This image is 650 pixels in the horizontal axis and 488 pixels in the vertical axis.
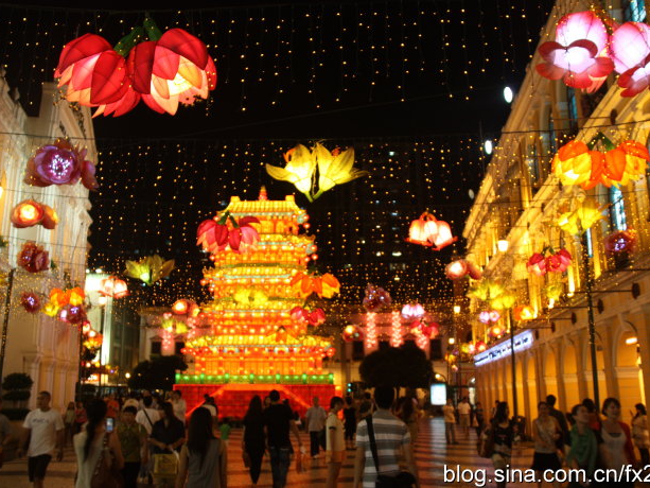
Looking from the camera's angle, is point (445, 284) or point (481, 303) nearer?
point (481, 303)

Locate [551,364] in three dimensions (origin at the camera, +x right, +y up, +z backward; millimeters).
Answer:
(7966, -4225, -26087)

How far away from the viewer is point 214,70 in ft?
25.4

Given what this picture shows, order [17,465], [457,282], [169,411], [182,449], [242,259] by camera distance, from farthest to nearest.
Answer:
[457,282] → [242,259] → [17,465] → [169,411] → [182,449]

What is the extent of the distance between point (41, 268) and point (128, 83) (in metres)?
12.3

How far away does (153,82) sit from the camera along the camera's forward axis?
281 inches

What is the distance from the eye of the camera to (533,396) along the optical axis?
29.0 meters

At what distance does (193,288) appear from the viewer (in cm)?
5764

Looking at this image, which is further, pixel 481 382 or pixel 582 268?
pixel 481 382

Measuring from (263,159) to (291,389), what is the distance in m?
11.7

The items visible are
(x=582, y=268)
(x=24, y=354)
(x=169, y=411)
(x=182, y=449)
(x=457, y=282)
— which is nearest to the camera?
(x=182, y=449)

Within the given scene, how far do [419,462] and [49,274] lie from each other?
18.4m

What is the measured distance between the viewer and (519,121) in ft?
94.5

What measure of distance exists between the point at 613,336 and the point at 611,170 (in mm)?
9350

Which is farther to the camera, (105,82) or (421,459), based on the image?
(421,459)

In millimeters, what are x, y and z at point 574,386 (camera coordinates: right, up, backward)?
(7759, -4441, -23147)

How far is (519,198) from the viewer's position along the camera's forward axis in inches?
1196

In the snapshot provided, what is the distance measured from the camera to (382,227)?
79133mm

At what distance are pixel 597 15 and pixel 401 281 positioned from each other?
185 feet

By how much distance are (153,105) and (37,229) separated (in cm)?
2305

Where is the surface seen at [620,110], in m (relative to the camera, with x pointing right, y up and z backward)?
(6.45, 2.90, -16.21)

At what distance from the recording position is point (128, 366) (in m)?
62.7

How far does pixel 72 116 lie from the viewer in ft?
107
